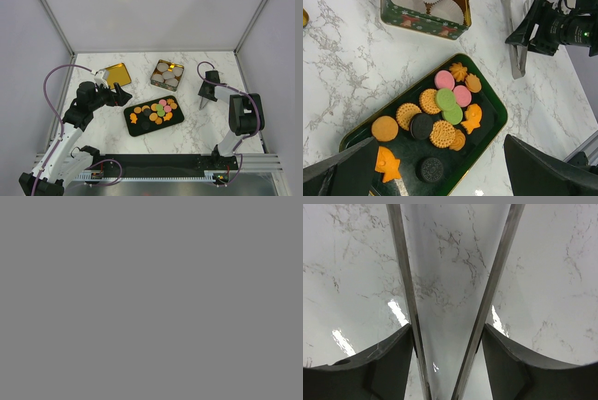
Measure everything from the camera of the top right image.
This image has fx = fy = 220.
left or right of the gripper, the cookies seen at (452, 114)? right
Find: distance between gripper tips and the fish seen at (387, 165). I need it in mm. 215
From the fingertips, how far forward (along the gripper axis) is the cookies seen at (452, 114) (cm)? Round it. 19
